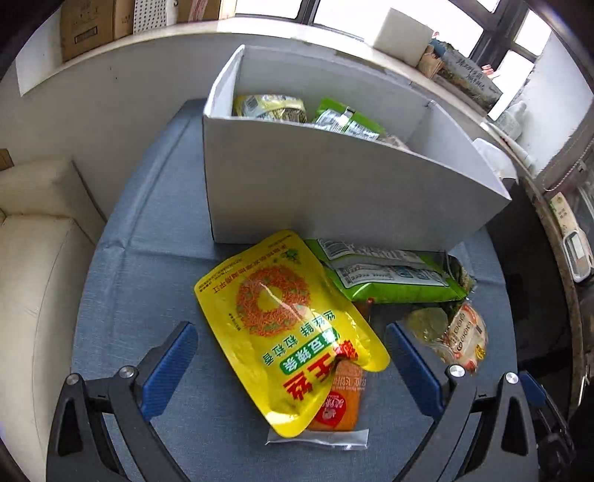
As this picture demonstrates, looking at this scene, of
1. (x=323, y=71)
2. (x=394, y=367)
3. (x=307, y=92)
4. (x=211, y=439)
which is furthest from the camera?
(x=307, y=92)

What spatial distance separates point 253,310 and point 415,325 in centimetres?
15.0

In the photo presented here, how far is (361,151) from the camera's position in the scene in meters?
0.11

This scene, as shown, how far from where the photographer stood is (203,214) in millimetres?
199

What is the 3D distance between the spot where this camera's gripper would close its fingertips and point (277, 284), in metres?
0.02

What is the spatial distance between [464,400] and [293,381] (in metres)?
0.09

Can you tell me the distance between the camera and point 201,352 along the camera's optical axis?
14.7cm

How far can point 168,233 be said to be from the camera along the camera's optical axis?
0.598ft

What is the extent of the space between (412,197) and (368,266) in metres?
0.06

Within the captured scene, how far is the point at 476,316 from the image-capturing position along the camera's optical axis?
0.20m

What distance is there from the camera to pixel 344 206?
0.16 meters

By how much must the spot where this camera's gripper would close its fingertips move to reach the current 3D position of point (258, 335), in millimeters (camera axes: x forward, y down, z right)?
(-4, 11, -20)

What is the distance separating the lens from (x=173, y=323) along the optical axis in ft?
0.49

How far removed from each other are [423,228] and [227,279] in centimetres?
18.0

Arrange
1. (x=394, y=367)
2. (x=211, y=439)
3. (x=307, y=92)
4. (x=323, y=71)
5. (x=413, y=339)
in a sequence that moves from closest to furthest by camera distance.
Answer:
1. (x=413, y=339)
2. (x=211, y=439)
3. (x=394, y=367)
4. (x=323, y=71)
5. (x=307, y=92)

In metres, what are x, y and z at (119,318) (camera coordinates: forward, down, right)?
(0.139, 0.049, -0.139)

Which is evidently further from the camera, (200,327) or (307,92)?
(307,92)

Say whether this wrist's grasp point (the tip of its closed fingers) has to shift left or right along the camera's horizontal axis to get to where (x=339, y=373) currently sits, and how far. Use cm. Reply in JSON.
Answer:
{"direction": "right", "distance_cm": 3.4}

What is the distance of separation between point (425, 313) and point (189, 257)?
0.706 feet

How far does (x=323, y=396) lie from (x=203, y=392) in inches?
3.45

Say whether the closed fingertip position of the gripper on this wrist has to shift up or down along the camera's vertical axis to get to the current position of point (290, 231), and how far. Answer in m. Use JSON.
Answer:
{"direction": "up", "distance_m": 0.054}

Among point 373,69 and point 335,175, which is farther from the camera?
point 373,69

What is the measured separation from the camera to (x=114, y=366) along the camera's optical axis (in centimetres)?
12.1

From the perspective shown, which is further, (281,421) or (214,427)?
(214,427)

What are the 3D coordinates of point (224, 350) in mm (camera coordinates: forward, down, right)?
(128, 58, -42)

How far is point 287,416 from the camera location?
4.03 inches

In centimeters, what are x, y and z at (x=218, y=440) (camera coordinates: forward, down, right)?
(11.8, 13.2, -5.4)
